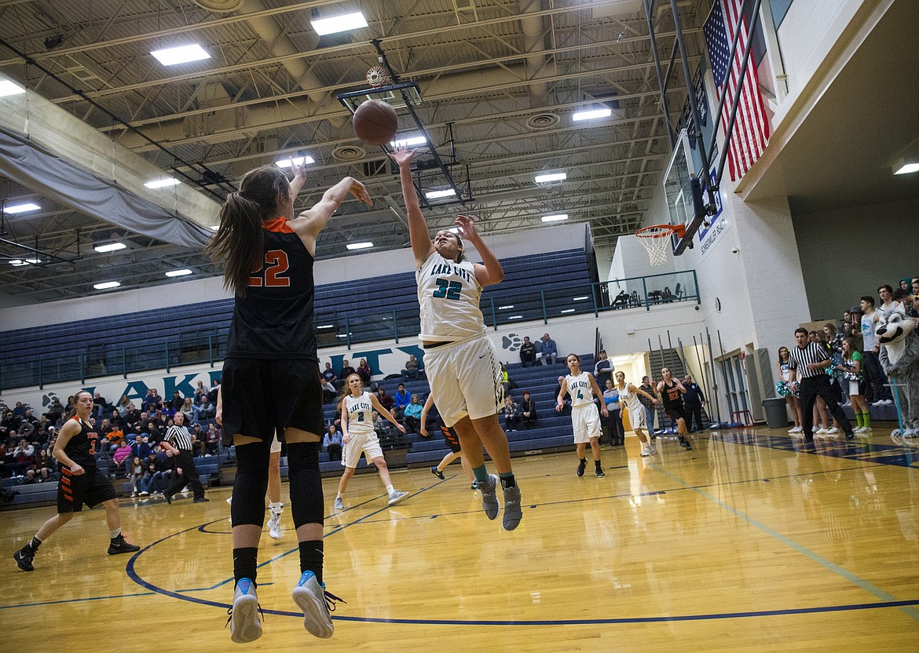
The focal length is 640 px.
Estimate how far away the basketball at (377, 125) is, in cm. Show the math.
Edges: (375, 99), (375, 146)
Real span ≈ 29.5 cm
Span in the image = 146 - 99 = 47 px
Distance from the camera = focal length * real span / span in the image = 640 * 29.5 / 47 = 401.7 cm
